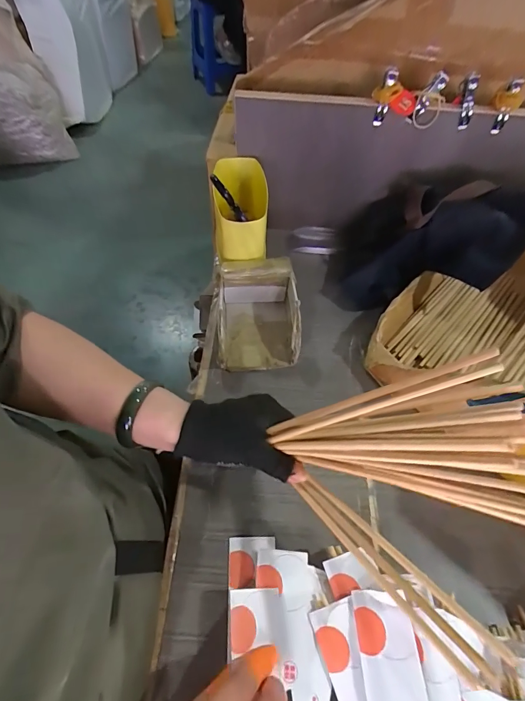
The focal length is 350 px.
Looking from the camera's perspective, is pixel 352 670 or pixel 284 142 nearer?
pixel 352 670

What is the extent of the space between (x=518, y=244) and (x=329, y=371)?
10.58 inches

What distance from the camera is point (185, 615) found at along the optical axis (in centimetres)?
31.4

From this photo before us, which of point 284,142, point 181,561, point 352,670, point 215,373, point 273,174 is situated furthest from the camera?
point 273,174

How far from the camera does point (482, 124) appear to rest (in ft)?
1.55

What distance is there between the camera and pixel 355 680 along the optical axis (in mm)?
276

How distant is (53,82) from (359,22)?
1.51m

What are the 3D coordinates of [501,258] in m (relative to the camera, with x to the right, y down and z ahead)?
(0.293, -0.113, 0.428)

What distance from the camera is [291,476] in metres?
0.31

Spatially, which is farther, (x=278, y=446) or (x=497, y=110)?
(x=497, y=110)

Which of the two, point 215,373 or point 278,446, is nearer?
point 278,446

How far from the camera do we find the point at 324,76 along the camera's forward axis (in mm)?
565

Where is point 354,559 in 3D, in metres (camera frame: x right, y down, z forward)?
(0.082, 0.187, 0.313)

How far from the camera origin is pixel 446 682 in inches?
9.97

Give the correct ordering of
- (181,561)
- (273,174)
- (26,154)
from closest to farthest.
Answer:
1. (181,561)
2. (273,174)
3. (26,154)

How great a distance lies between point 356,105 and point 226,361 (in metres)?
0.40

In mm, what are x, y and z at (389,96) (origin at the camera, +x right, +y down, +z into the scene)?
(166, -331, 457)

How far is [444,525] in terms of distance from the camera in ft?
1.20

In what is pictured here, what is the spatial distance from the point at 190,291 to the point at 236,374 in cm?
94.8

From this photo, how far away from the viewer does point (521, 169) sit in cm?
52.6

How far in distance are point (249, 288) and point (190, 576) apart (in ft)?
1.12

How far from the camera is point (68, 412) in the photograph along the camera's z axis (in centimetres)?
33.1

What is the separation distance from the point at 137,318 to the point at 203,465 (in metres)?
1.05
